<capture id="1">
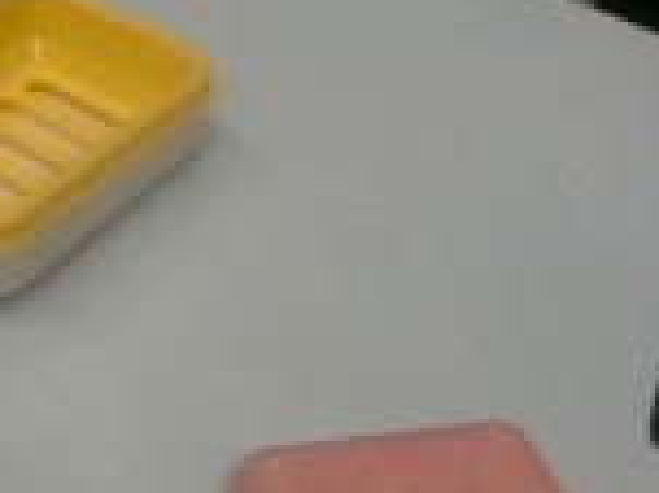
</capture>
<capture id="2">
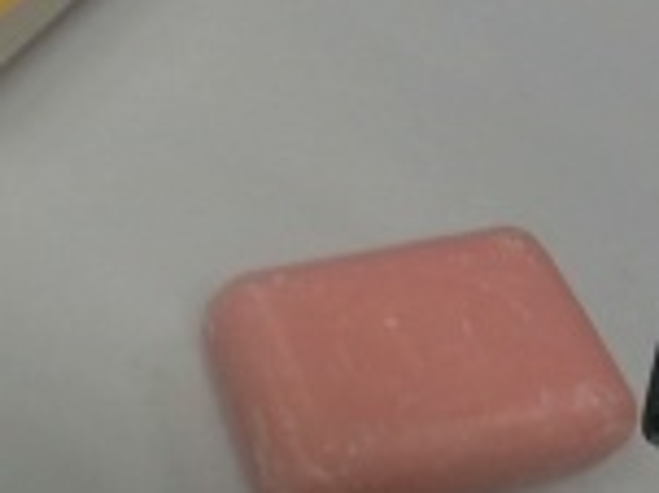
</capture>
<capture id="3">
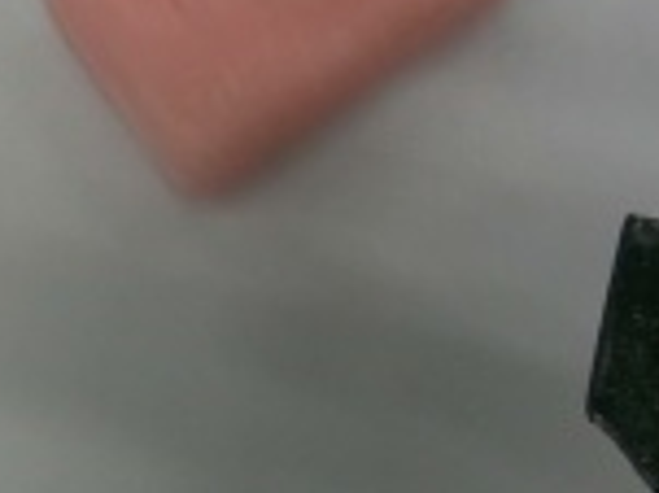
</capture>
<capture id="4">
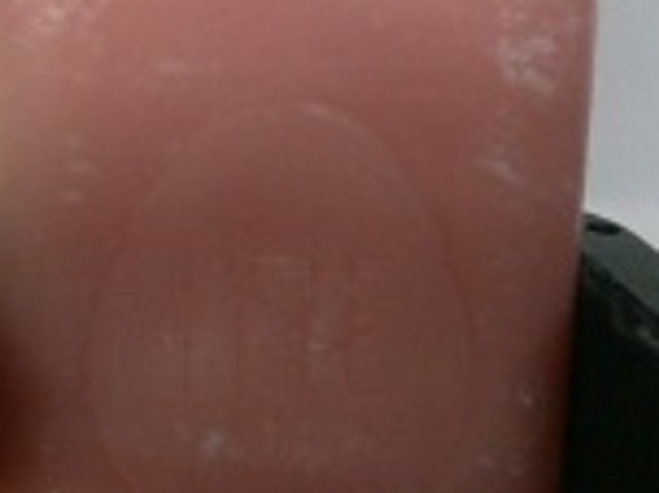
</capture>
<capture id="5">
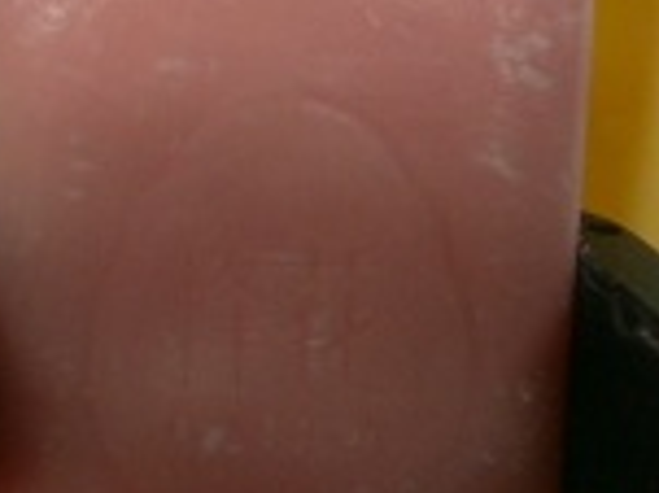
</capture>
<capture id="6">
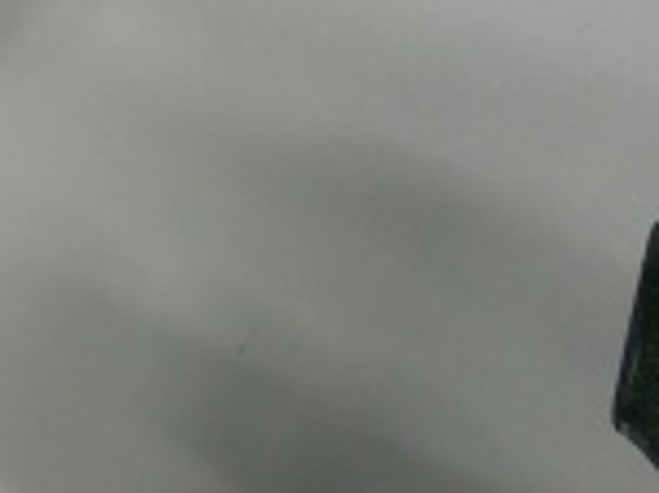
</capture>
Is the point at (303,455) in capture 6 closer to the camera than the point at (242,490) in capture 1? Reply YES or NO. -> YES.
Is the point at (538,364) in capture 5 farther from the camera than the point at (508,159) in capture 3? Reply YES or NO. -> NO.
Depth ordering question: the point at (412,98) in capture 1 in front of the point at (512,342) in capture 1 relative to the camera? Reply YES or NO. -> NO.
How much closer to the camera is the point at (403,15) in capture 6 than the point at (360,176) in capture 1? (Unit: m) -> 0.177 m.
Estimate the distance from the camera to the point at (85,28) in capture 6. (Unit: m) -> Around 0.175 m.
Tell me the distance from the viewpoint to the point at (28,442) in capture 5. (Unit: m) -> Around 0.080 m.
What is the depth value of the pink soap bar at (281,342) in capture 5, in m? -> Around 0.081 m.
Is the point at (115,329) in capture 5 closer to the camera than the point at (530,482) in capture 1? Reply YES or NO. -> YES.
